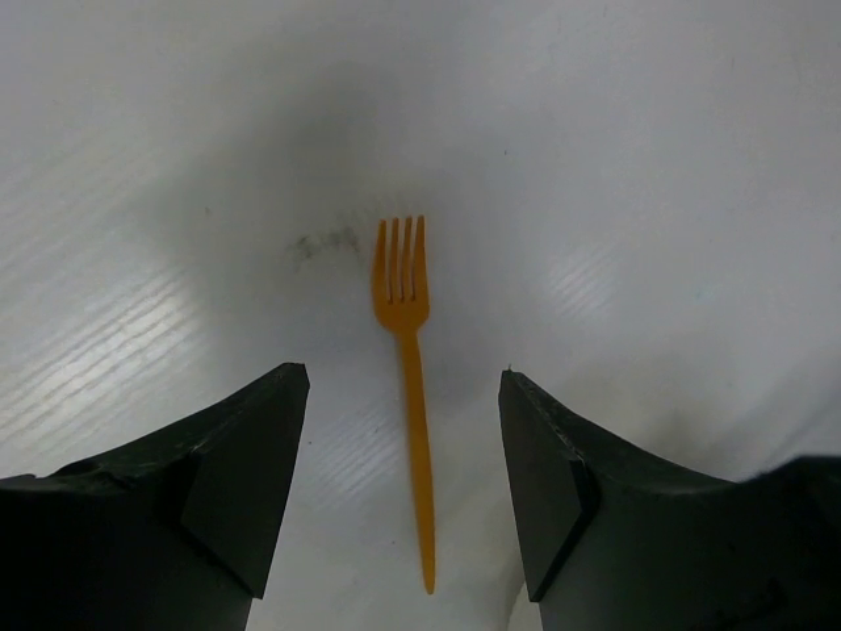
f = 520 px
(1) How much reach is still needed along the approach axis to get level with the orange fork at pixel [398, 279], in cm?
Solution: 6 centimetres
